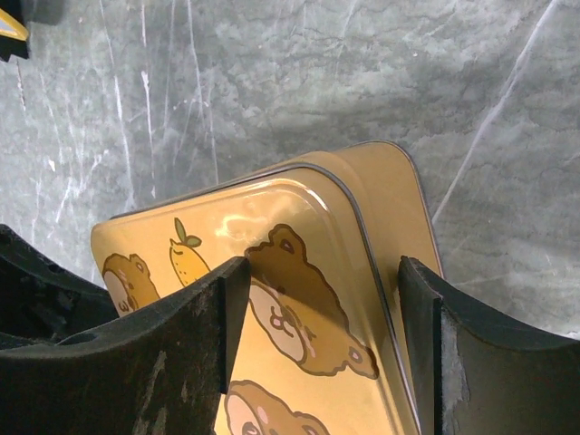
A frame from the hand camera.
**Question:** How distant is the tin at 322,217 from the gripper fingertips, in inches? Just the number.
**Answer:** 1.2

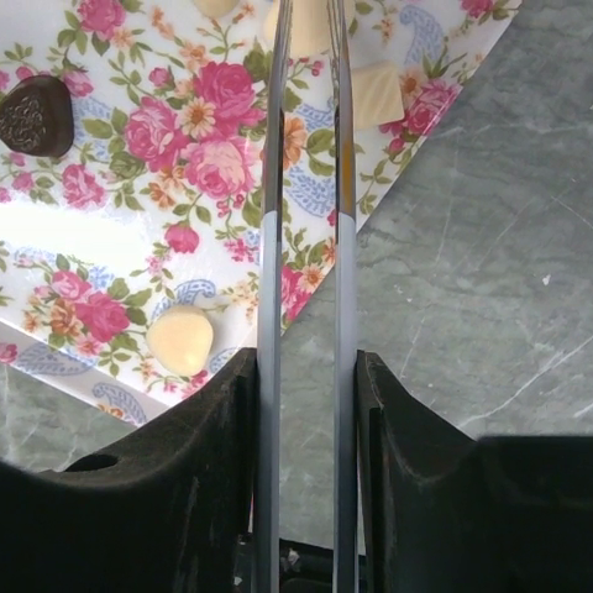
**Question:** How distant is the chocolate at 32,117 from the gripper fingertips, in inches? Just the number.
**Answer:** 6.4

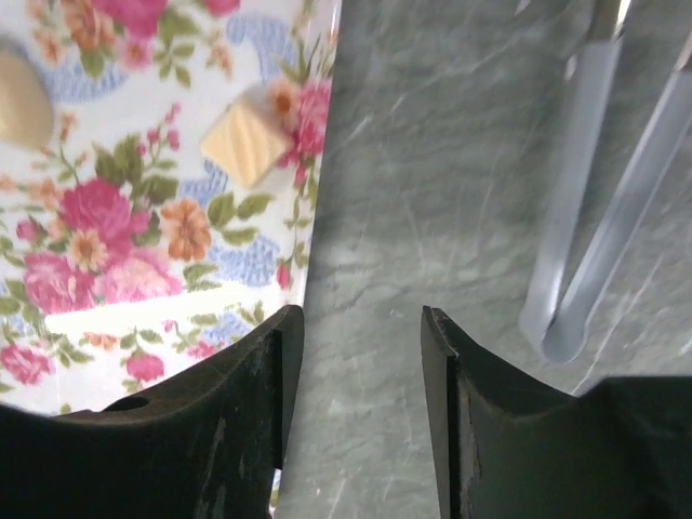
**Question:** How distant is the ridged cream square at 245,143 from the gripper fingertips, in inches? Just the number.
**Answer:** 2.9

